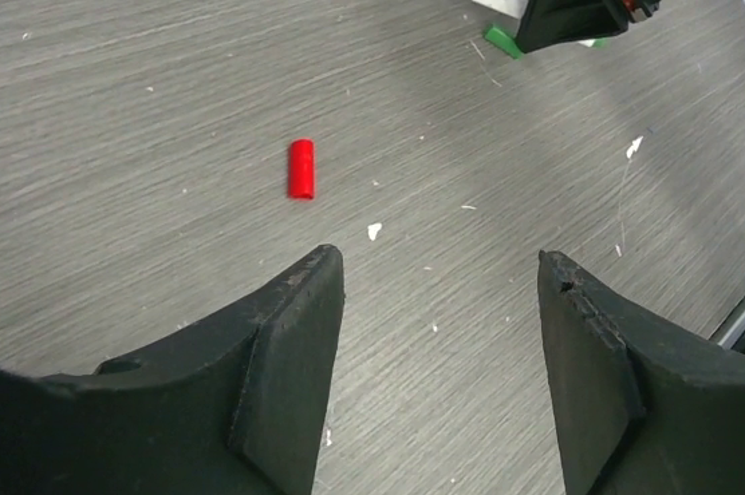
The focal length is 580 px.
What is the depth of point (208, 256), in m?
0.269
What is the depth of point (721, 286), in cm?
45.4
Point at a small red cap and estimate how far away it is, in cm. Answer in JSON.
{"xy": [300, 170], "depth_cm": 29.6}
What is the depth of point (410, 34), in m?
0.368
